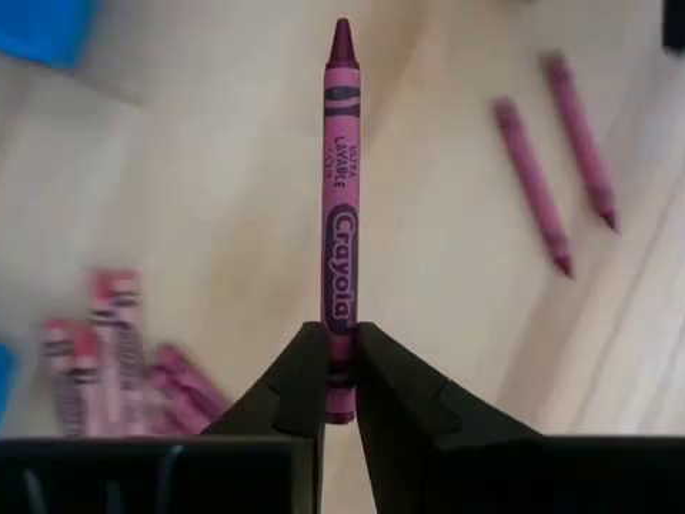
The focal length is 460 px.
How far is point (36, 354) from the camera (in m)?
0.188
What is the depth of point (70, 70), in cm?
18.2
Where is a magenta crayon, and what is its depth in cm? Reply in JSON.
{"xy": [523, 156], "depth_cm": 21.9}
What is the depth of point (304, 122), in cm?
20.0
